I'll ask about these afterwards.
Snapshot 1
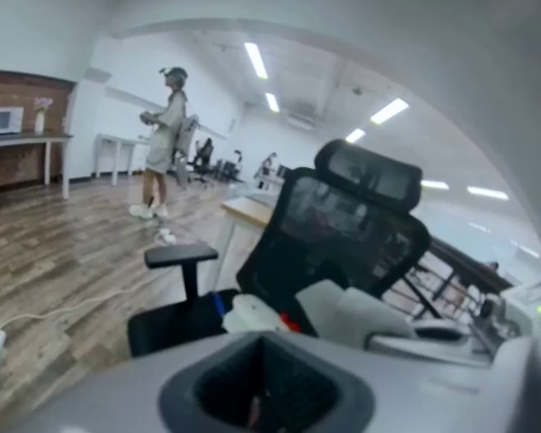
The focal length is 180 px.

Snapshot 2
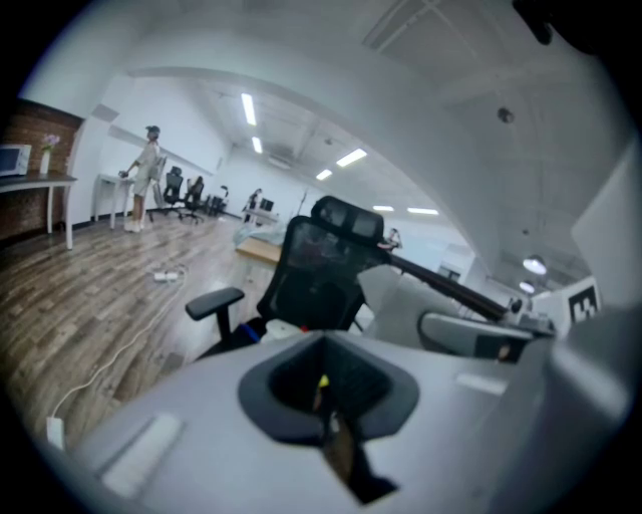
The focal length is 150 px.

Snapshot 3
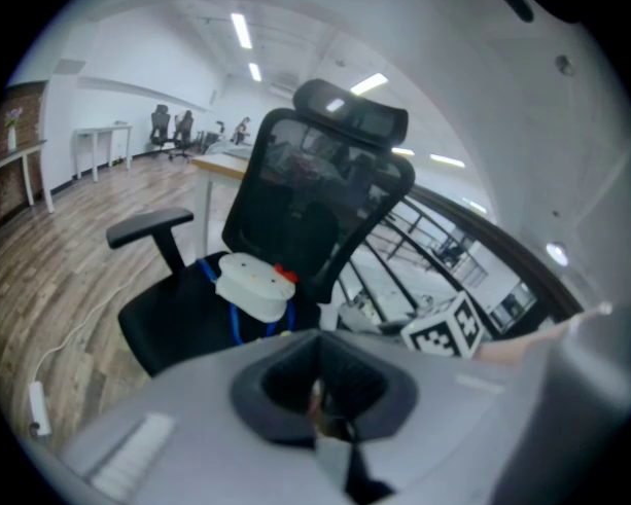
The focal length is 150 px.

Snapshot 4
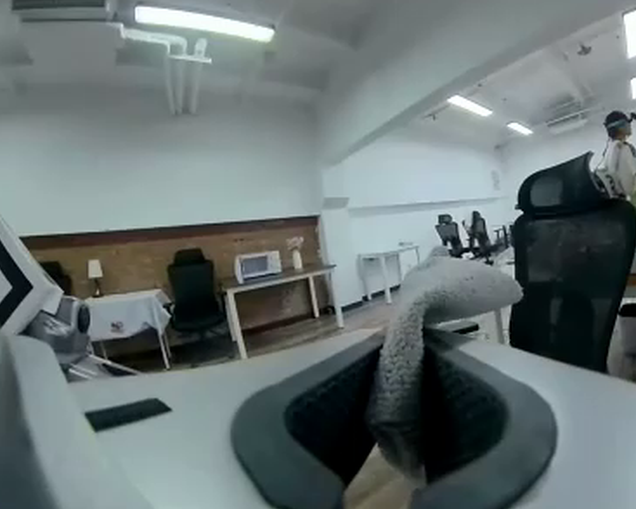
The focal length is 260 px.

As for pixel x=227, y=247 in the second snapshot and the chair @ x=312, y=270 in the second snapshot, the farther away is pixel x=227, y=247 in the second snapshot.
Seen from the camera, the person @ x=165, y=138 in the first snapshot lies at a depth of 1.60 m.
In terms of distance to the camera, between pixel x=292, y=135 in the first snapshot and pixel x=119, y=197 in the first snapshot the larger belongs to pixel x=292, y=135 in the first snapshot.
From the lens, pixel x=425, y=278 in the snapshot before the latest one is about 2.54 m away.
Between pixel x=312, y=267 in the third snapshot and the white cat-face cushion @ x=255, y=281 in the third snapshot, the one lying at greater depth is pixel x=312, y=267 in the third snapshot.
